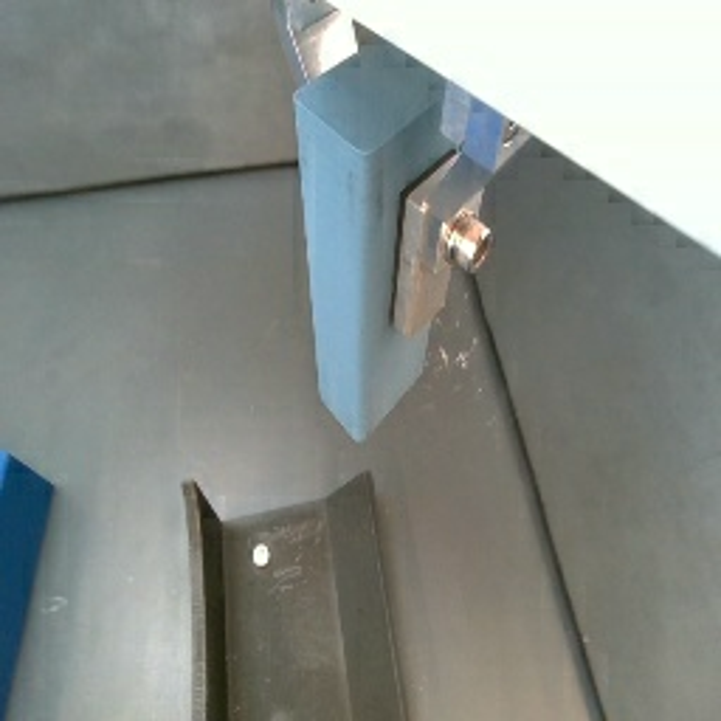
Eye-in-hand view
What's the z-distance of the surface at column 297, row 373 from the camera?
34.5 cm
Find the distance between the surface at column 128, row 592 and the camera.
28.2 cm
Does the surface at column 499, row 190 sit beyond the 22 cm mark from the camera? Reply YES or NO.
YES
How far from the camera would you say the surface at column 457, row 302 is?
37.6 cm
